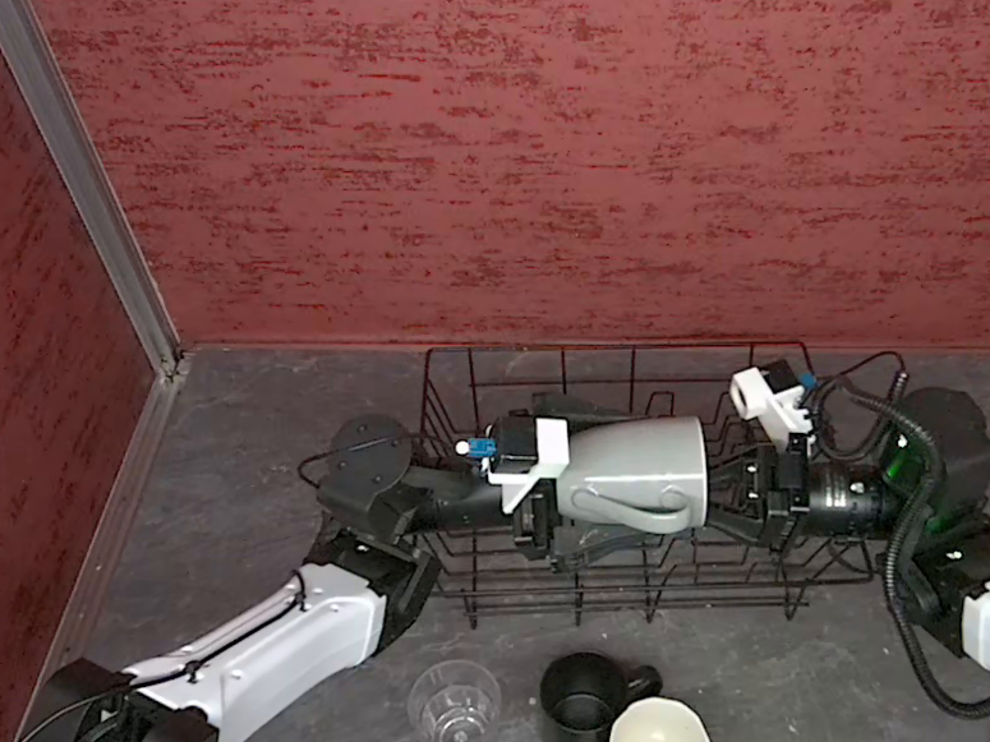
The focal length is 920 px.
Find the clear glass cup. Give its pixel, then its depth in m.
(455, 708), 0.915 m
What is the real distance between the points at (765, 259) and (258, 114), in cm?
61.6
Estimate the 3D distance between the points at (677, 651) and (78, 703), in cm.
63.3
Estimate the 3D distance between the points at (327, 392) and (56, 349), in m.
0.309
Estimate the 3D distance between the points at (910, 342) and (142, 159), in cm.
99.7
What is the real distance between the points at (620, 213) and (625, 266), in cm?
8.1
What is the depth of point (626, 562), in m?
1.033
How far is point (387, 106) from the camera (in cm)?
99.2
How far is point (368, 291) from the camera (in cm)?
118.8
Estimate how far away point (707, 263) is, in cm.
116.1
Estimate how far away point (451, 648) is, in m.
0.964
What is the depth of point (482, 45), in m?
0.940
